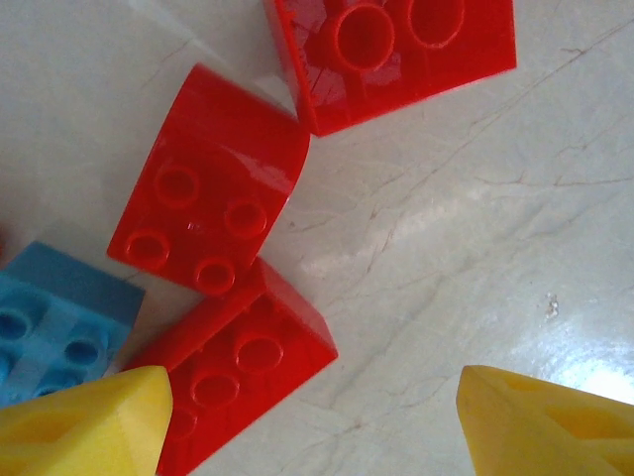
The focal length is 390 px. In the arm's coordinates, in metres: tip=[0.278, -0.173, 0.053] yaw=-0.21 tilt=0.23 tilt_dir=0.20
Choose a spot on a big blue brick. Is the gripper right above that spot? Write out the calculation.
Big blue brick: pixel (69, 312)
Where the gripper would land: (303, 352)
Error right in the picture ~ -0.056 m
Error up in the picture ~ 0.018 m
Picture right, in the arm's axes = (cos(yaw), sin(yaw)) = (cos(-0.21), sin(-0.21)) = (0.978, -0.208)
Picture up, in the arm's axes = (-sin(yaw), cos(yaw)) = (0.208, 0.978)
Move = error right * picture right + error up * picture up = -0.056 * (0.978, -0.208) + 0.018 * (0.208, 0.978) = (-0.051, 0.029) m
New position = tip + move = (0.278, -0.173) + (-0.051, 0.029) = (0.227, -0.144) m
Distance to move = sqrt((-0.051)**2 + 0.029**2) = 0.059 m
Lined up (within 0.02 m)? 0.059 >= 0.02, so no
